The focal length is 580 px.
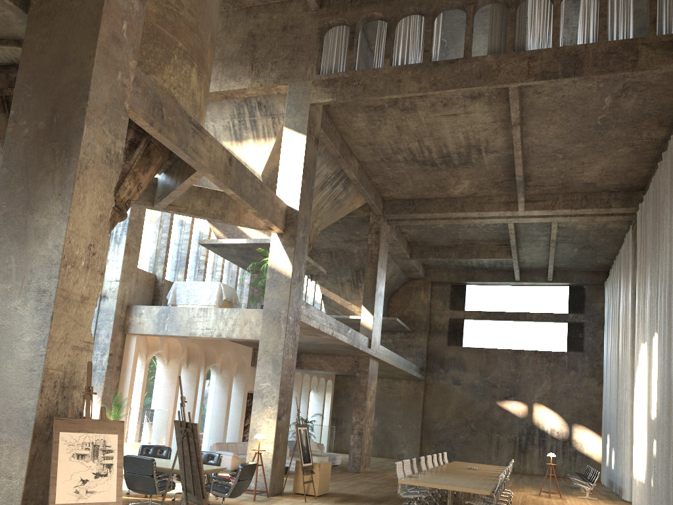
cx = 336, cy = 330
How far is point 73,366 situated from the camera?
6.05 m

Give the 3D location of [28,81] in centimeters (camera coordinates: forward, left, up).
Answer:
(644, 343, 278)

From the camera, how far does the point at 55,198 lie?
237 inches

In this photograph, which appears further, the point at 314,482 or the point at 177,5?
the point at 314,482

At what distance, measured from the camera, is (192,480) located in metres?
7.44

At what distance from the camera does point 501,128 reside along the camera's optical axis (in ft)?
48.1

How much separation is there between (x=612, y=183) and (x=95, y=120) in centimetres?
1556

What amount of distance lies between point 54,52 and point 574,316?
24.6 metres

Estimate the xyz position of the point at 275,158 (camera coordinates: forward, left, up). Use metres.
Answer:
(15.08, 1.60, 4.48)

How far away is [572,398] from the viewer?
25.9 m

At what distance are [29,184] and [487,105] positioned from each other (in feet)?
35.6

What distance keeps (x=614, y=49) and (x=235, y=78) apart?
8.37 meters

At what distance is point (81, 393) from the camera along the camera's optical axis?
20.2ft

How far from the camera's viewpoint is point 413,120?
1469cm

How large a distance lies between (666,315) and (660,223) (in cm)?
248

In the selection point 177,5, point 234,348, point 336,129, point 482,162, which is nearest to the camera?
point 177,5

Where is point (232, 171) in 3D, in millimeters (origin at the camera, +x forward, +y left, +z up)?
(10629, 1917, 2919)

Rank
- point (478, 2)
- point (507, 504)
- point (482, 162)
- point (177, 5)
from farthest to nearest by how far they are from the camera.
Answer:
1. point (482, 162)
2. point (507, 504)
3. point (478, 2)
4. point (177, 5)

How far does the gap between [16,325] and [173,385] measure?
10.4m

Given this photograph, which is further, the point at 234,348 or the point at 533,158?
the point at 234,348

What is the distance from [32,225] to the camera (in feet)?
19.9

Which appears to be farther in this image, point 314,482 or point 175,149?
point 314,482

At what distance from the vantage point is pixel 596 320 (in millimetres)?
26128
